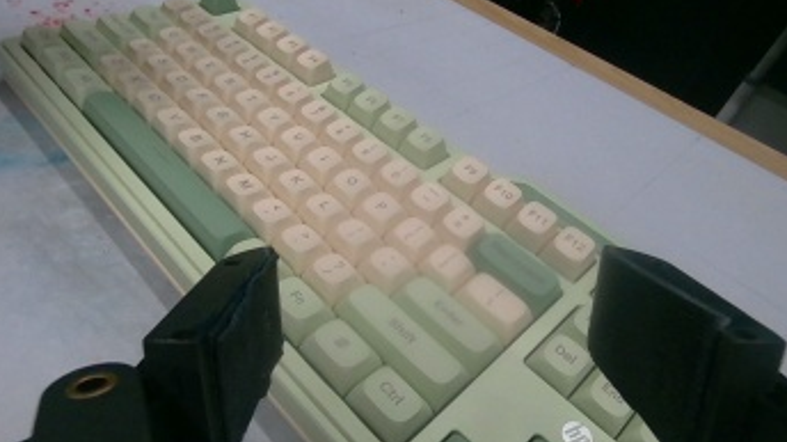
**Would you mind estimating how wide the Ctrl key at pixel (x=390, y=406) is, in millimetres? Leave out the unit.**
21

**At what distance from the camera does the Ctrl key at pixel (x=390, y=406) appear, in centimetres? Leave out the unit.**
15.1

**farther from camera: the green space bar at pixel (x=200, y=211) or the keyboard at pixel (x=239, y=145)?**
keyboard

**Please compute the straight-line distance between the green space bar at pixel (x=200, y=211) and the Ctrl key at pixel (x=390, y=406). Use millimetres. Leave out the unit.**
105

